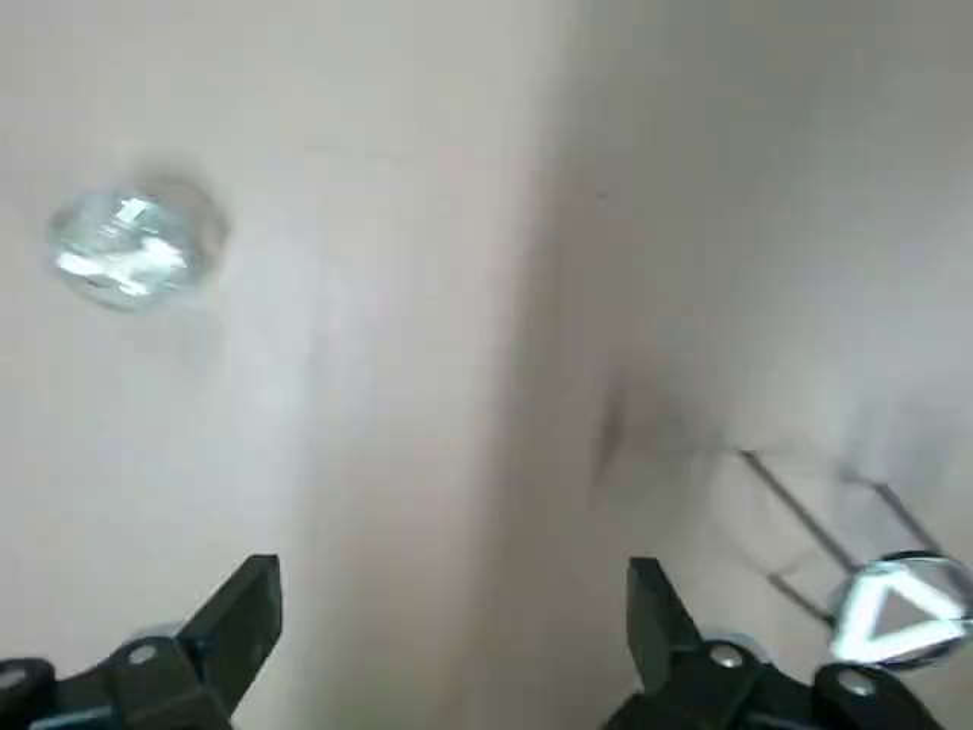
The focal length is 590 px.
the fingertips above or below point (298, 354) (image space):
below
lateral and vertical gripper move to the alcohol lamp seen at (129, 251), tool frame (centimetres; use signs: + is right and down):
[-24.3, -10.2]
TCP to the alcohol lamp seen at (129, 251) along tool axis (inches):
10.2
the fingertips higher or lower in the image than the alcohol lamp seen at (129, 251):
lower
